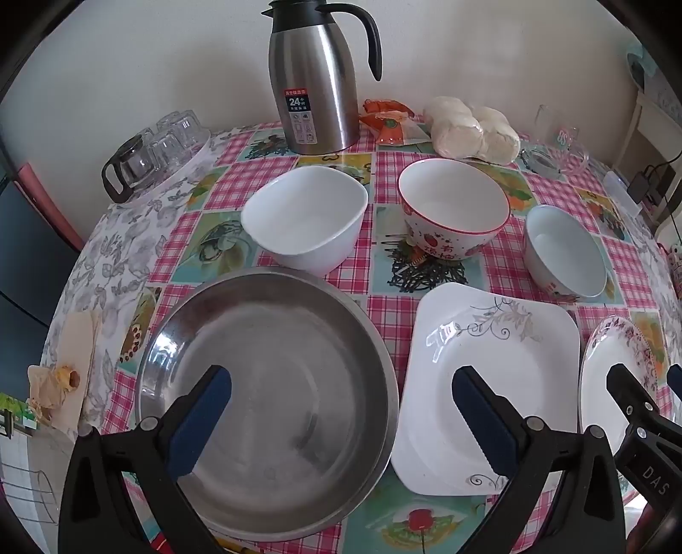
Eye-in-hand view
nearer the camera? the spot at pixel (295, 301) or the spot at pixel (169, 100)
The spot at pixel (295, 301)
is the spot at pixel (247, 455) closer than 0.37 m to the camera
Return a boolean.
True
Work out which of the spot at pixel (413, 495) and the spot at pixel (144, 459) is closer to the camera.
The spot at pixel (144, 459)
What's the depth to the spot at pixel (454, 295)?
Roughly 0.204 m
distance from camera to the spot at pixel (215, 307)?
Roughly 0.239 m
